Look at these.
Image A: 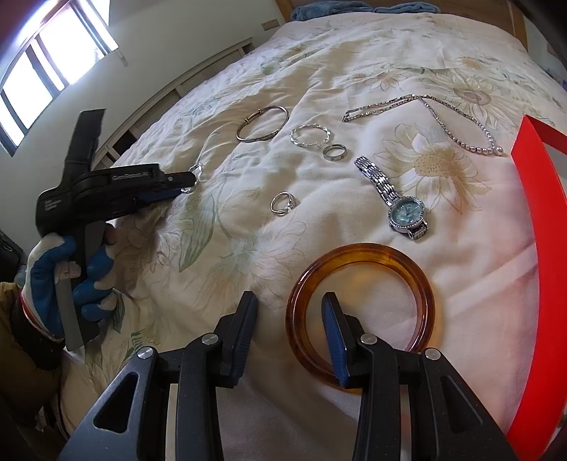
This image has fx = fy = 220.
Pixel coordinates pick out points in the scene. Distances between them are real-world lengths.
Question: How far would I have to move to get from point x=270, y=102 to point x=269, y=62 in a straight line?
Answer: ~11.6 in

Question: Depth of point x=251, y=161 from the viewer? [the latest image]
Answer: ~8.0 in

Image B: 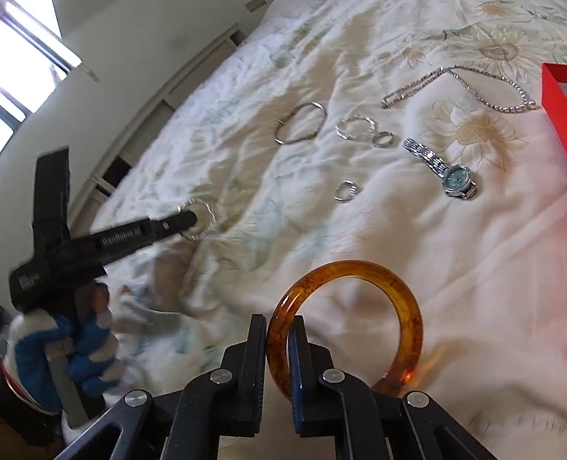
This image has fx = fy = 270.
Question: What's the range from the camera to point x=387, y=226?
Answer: ~6.7 in

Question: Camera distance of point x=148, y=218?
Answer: ~7.3 in

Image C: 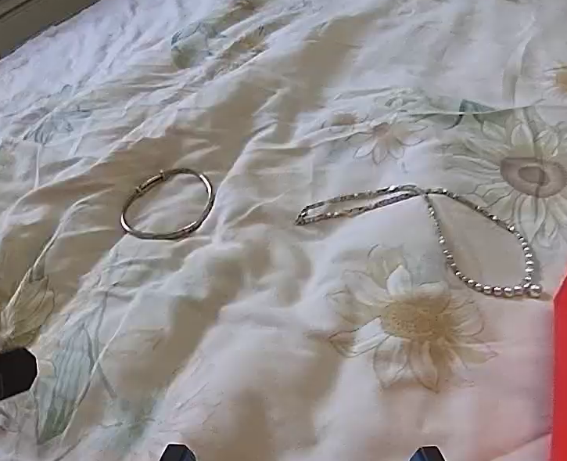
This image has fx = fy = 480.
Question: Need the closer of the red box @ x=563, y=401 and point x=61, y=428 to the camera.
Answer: the red box @ x=563, y=401

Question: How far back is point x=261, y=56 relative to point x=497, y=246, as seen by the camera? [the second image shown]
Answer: ~21.5 in

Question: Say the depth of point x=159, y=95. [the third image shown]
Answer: ~19.3 in

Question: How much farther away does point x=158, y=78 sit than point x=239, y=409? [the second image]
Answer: ~52.0 in

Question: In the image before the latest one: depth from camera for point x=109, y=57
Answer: ~43.8 in

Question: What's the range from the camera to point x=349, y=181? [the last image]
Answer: ~13.2 in

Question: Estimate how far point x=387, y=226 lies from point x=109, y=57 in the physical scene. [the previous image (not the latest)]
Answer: ~68.8 in

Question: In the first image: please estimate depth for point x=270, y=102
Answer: ~10.1 in

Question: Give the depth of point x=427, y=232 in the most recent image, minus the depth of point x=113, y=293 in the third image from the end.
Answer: 4.2 in

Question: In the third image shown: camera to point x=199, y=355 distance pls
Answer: ~9.8 in

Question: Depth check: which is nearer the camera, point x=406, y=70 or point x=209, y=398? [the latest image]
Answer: point x=209, y=398

